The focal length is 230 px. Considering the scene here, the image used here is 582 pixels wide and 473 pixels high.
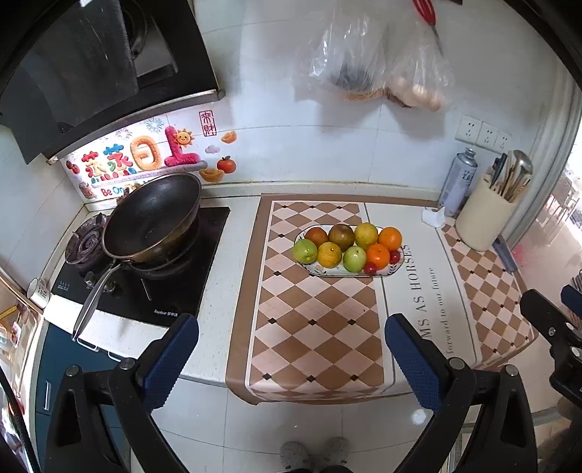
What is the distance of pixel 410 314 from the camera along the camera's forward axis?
438mm

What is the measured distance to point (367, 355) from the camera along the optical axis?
0.389 m

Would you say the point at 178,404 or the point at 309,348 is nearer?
the point at 309,348

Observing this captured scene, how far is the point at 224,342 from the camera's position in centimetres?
42.1

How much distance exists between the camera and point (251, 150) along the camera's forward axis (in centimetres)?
63.0

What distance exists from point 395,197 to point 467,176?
0.267 m

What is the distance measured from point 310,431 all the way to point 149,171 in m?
1.332

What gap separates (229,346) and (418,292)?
1.470ft

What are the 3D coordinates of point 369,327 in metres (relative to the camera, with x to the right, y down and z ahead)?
(0.165, 0.189, 0.429)

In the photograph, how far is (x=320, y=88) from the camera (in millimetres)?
482

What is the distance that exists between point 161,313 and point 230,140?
0.502 meters

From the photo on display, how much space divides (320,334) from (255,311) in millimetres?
149

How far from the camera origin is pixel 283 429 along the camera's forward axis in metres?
0.816

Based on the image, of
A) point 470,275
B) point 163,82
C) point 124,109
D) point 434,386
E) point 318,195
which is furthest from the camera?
point 318,195

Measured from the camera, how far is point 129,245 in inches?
19.97

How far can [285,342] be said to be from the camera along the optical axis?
0.418m

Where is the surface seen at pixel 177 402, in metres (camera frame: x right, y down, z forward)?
(-0.630, 0.904, 0.883)

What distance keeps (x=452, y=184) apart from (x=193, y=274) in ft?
2.633

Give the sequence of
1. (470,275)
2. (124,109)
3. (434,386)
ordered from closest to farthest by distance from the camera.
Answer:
1. (434,386)
2. (124,109)
3. (470,275)

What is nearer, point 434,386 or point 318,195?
point 434,386

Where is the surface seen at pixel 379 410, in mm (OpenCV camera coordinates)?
(457, 884, 844)

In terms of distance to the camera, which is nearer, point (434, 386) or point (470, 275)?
point (434, 386)

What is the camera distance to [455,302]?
0.443 metres
